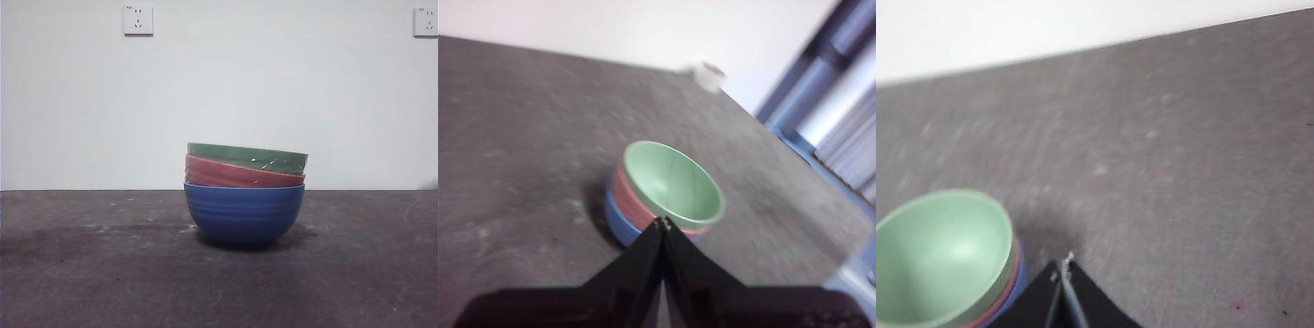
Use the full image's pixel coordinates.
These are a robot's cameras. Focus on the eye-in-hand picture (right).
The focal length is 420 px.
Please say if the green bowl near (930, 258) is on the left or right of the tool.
left
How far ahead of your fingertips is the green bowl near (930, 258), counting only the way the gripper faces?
29.1 cm
